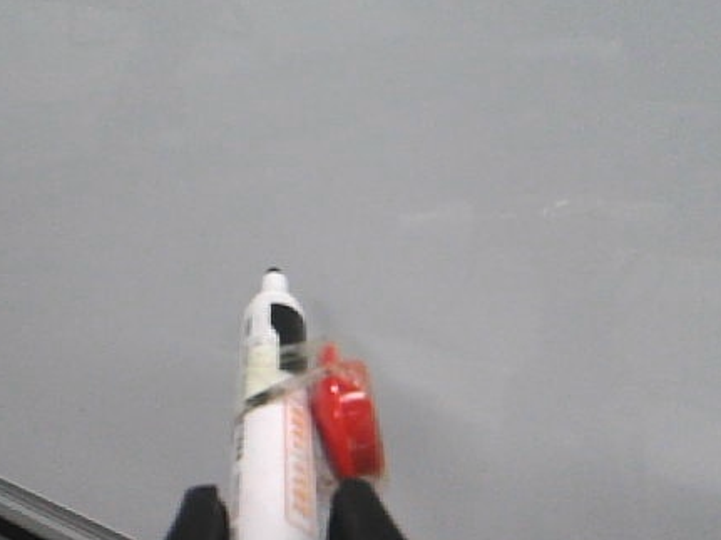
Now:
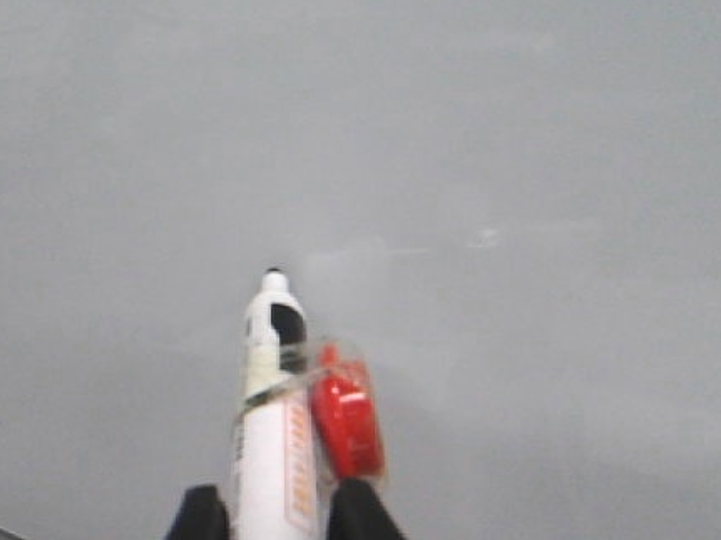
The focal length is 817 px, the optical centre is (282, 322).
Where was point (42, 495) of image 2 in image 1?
[113, 480]
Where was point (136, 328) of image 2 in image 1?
[205, 317]
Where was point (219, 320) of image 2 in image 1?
hidden
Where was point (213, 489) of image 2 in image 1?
on the gripper
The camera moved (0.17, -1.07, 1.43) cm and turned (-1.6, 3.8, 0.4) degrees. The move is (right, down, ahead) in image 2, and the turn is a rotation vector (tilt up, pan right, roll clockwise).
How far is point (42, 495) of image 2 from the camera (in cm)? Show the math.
Match in image 1: (113, 480)
Lens distortion: small
Without the rotation = (113, 480) rotated by (1.6, -3.8, -0.4) degrees = (58, 460)
Parallax in y = 460 - 495 = -35 px
Pixels from centre = 460 - 322 = 138 px
Depth = (focal length × move down - pixels from centre × move ahead) / parallax = (817 × (-1.07) - 138 × 1.43) / (-35) = (-874.19 - 197.34) / (-35) = -1071.53 / (-35) = 30.6 cm
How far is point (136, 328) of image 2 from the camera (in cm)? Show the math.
Match in image 1: (205, 317)
Lens distortion: small
Without the rotation = (205, 317) rotated by (1.6, -3.8, -0.4) degrees = (150, 295)
Parallax in y = 295 - 328 = -33 px
Pixels from centre = 295 - 322 = -27 px
Depth = (focal length × move down - pixels from centre × move ahead) / parallax = (817 × (-1.07) - (-27) × 1.43) / (-33) = (-874.19 - (-38.61)) / (-33) = -835.58 / (-33) = 25.3 cm
